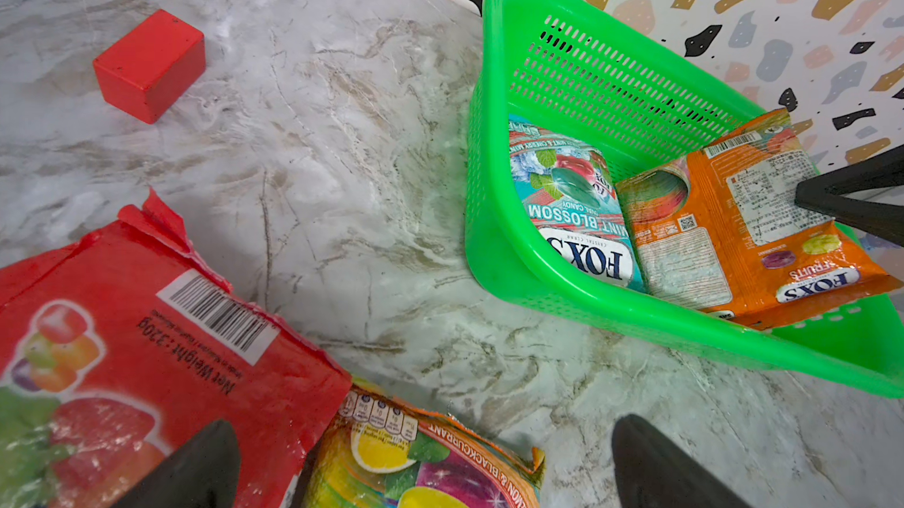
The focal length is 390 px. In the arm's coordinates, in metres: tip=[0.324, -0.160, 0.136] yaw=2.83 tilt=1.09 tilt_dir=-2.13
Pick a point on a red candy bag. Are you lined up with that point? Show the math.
Red candy bag: at (128, 367)
Spot straight below the gripper: (327, 457)
Offset right in the picture ≈ -0.079 m
Offset up in the picture ≈ 0.024 m
Picture right, in the arm's axes = (cos(yaw), sin(yaw)) = (cos(2.83), sin(2.83)) = (-0.952, 0.307)
Picture up, in the arm's axes = (-sin(yaw), cos(yaw)) = (-0.307, -0.952)
Move = offset right * picture right + offset up * picture up = -0.079 * (-0.952, 0.307) + 0.024 * (-0.307, -0.952) = (0.068, -0.047) m
Goal = tip + move = (0.324, -0.160) + (0.068, -0.047) = (0.392, -0.207) m
Length of the move = sqrt(0.068^2 + (-0.047)^2) = 0.083 m
Lined up (within 0.02 m)? 0.083 >= 0.02, so no
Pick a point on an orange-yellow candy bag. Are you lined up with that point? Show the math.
Orange-yellow candy bag: at (417, 481)
Spot straight below the gripper: (327, 457)
Offset right in the picture ≈ 0.040 m
Offset up in the picture ≈ -0.008 m
Picture right, in the arm's axes = (cos(yaw), sin(yaw)) = (cos(2.83), sin(2.83)) = (-0.952, 0.307)
Picture up, in the arm's axes = (-sin(yaw), cos(yaw)) = (-0.307, -0.952)
Move = offset right * picture right + offset up * picture up = 0.040 * (-0.952, 0.307) + (-0.008) * (-0.307, -0.952) = (-0.036, 0.020) m
Goal = tip + move = (0.324, -0.160) + (-0.036, 0.020) = (0.288, -0.140) m
Length of the move = sqrt((-0.036)^2 + 0.020^2) = 0.041 m
Lined up (within 0.02 m)? 0.041 >= 0.02, so no
